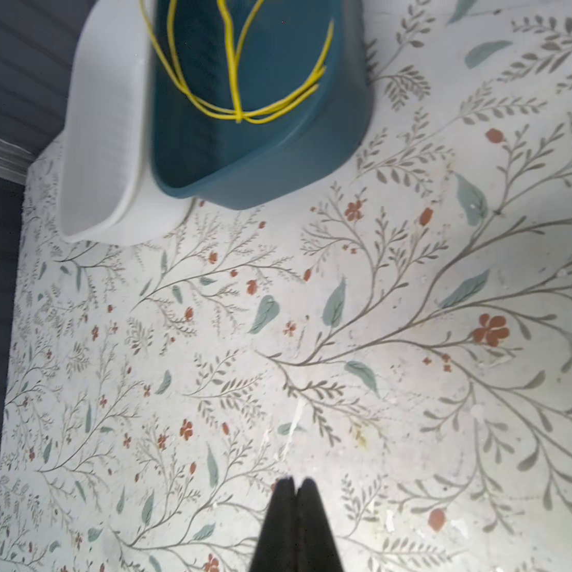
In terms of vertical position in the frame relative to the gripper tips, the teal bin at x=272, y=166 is further up.
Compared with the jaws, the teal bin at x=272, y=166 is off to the left.
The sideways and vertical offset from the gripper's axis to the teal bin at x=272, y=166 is 1 cm left and 6 cm up.
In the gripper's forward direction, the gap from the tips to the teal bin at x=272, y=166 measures 16 cm.
